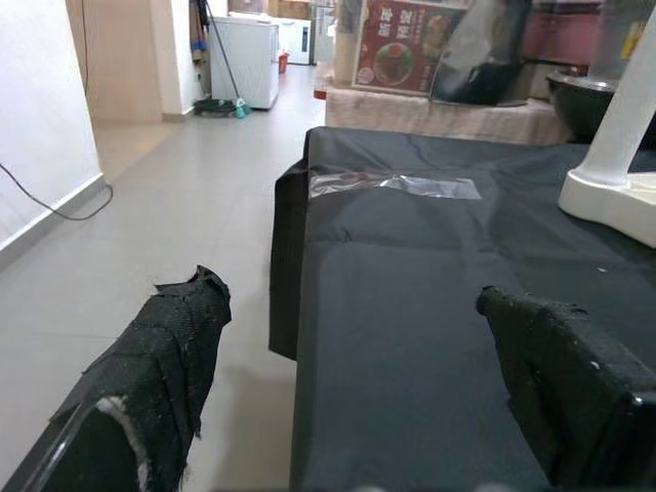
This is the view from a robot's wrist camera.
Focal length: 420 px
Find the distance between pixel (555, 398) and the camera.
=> 73 millimeters
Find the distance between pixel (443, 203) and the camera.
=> 402 millimeters
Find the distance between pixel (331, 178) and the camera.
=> 434 millimeters
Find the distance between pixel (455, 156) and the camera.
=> 561 millimeters
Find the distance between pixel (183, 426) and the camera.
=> 76 millimeters
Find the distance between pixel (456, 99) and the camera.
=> 934 millimeters
